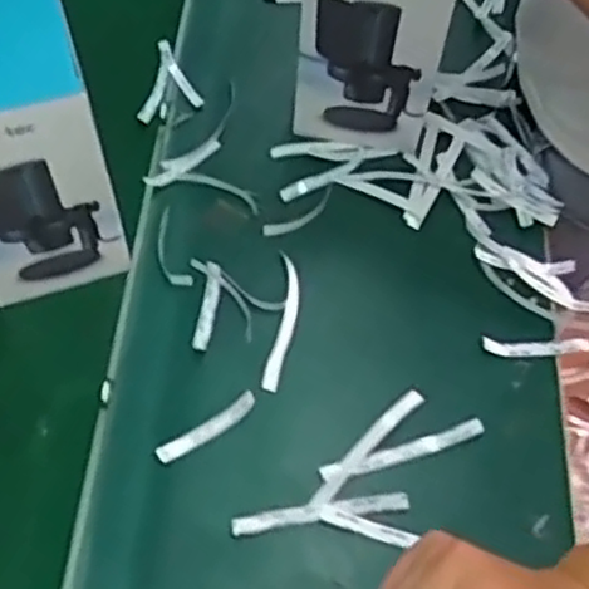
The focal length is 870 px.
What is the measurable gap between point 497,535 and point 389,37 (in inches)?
14.98

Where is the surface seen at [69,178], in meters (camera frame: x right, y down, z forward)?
(-0.160, -0.082, 0.604)

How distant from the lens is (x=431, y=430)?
67.6 cm

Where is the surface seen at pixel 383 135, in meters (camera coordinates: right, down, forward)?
(0.081, -0.146, 0.785)

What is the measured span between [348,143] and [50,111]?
334 mm

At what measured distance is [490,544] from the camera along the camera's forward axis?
0.65m

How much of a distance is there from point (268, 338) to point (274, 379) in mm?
36

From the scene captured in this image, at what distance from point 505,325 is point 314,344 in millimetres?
156

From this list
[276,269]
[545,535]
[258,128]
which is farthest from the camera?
[258,128]

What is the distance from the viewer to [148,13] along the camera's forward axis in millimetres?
1267

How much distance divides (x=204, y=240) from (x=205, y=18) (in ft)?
0.82

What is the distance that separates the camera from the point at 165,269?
2.386 ft

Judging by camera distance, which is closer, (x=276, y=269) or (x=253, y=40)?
(x=276, y=269)

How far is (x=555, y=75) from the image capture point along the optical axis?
2.492 ft

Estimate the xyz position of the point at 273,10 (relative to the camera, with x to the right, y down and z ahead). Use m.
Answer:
(-0.023, -0.301, 0.889)

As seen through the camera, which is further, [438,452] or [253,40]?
[253,40]

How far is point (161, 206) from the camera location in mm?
758

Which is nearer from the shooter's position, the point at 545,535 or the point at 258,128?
the point at 545,535

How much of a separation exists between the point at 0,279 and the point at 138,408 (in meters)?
0.15

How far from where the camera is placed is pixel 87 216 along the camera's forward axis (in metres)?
0.65

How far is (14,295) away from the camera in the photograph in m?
0.71

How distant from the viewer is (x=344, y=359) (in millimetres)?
701

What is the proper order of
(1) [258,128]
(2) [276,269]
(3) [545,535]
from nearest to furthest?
(3) [545,535], (2) [276,269], (1) [258,128]
